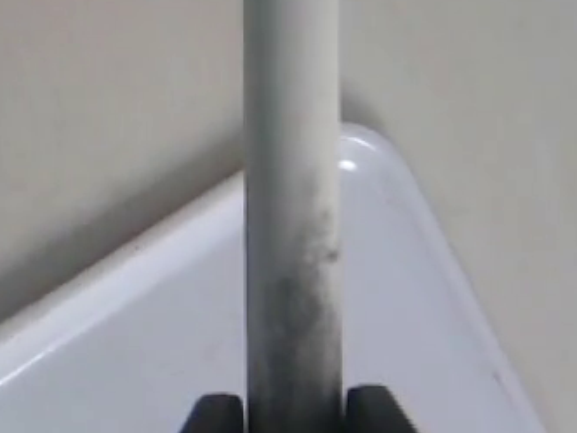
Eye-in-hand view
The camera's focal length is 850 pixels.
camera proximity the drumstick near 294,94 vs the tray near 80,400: the drumstick
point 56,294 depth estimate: 28 centimeters
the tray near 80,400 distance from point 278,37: 21 centimeters
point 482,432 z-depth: 36 centimeters
